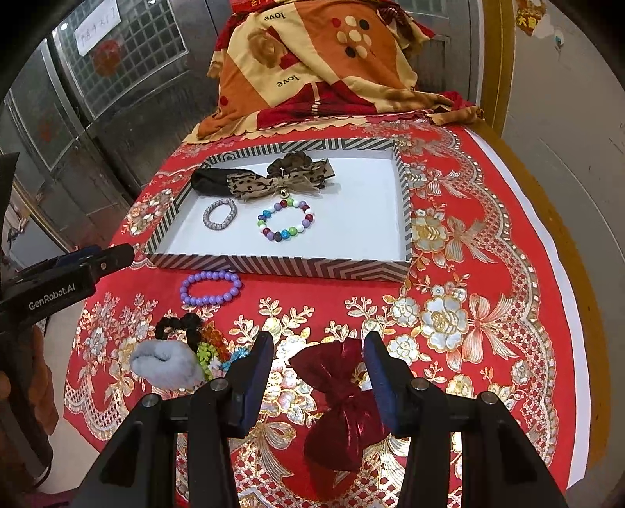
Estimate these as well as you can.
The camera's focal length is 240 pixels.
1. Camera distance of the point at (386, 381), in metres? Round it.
Approximately 0.08 m.
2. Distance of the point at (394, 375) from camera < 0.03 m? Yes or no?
No
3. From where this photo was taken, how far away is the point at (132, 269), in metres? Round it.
I'd say 0.32 m.
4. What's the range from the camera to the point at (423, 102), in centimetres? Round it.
Close to 41 cm.
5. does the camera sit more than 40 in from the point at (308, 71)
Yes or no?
No
